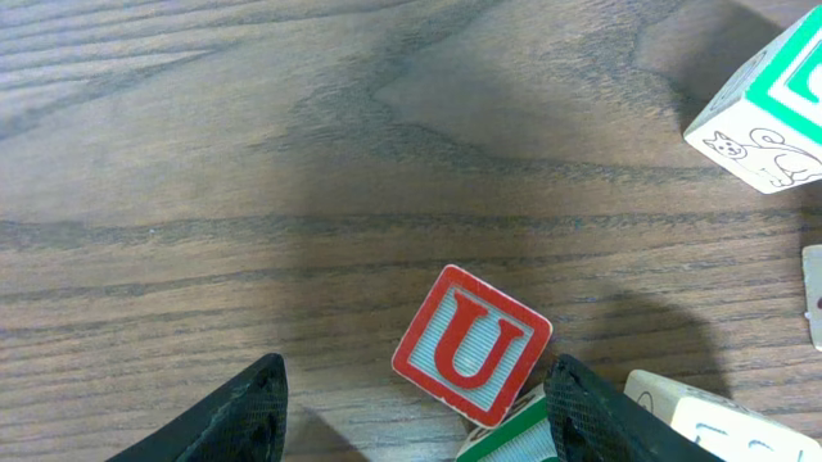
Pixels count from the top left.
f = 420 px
Question: With x counting up from the image's left edge, would assigning the block at (475, 339)'s x to the cube at (754, 130) by mistake give an x that is too small or too large?
Answer: too small

Question: With scissors working up from the picture's bottom, which of the block at (475, 339) or the cube at (754, 130) do they reach first?
Answer: the block

Question: If this photo were flipped left-to-right, would the cube at (754, 130) be to the right or left of the block at (475, 339)?
Answer: left

